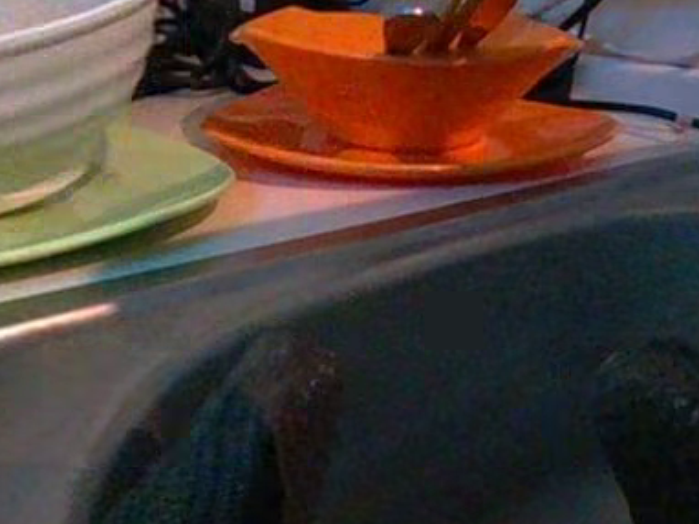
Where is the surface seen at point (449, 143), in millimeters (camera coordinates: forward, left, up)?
(381, -53, 61)

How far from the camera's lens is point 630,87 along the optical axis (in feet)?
1.567

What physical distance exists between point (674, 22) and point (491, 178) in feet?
0.649

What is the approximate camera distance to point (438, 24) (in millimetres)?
305

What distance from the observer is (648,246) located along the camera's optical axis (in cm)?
32.1

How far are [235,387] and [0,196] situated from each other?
0.672 feet

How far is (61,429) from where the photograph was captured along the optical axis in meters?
0.175

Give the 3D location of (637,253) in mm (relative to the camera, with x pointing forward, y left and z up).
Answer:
(320, -130, 4)

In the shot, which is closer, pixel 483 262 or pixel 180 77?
pixel 483 262

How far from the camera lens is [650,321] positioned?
1.069 feet

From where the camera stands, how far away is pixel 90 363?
0.671ft

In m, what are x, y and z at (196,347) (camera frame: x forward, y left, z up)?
(0.217, 0.044, -0.025)

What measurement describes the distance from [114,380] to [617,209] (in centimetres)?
23.0

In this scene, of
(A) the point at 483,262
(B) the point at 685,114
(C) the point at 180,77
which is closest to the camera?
(A) the point at 483,262

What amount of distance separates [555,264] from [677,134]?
18.5cm

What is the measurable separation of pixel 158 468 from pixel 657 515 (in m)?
0.054

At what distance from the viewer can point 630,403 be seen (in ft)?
0.284

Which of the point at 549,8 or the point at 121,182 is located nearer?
the point at 121,182

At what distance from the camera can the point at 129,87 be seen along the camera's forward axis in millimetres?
267

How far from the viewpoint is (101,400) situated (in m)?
0.188

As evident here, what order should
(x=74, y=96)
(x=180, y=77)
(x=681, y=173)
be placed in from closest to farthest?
(x=74, y=96) → (x=681, y=173) → (x=180, y=77)

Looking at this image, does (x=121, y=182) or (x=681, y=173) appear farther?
(x=681, y=173)

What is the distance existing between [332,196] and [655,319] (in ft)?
0.524
